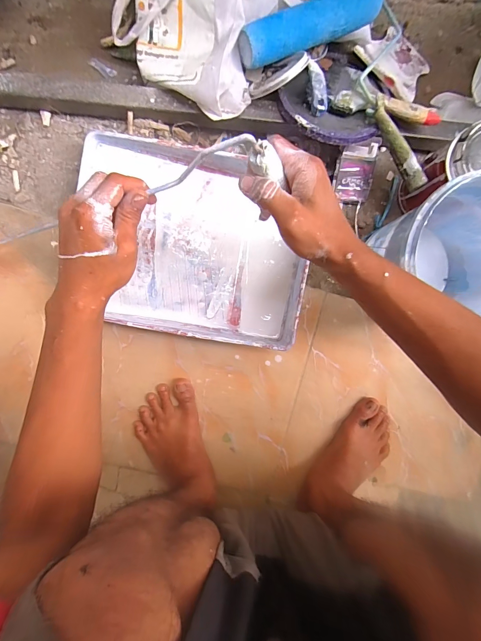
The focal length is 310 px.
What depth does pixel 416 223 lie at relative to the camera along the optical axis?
35.5 cm

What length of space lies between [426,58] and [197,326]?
0.619 m

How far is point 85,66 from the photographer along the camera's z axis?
49.3cm

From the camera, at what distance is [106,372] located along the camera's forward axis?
540mm

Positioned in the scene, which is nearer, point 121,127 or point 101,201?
point 101,201

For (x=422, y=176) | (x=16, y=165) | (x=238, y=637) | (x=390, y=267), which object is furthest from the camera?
(x=16, y=165)

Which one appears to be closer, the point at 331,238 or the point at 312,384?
the point at 331,238

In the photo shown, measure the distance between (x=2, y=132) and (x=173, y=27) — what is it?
0.313 m

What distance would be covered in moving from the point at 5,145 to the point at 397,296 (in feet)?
2.032

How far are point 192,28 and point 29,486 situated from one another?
0.610m

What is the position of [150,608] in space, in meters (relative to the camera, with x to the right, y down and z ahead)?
(-0.046, 0.148, 0.158)

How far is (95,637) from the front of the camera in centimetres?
14.1

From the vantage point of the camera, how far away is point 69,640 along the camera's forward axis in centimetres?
13.8

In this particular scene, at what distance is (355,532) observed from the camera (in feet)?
1.005

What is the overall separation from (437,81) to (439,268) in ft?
1.085

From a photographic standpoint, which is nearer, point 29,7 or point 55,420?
point 55,420

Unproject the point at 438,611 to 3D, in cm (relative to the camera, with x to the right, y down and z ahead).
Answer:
(12.8, 18.8, 19.8)

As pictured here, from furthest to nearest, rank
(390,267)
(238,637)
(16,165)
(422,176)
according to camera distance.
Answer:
(16,165) > (422,176) > (390,267) > (238,637)

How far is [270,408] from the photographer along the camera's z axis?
56.3 cm

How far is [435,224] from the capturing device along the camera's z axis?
20.58 inches

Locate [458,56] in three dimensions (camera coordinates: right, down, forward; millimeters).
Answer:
(382, -464, 539)

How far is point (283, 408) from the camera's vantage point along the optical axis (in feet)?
1.858

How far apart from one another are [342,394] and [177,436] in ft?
1.005
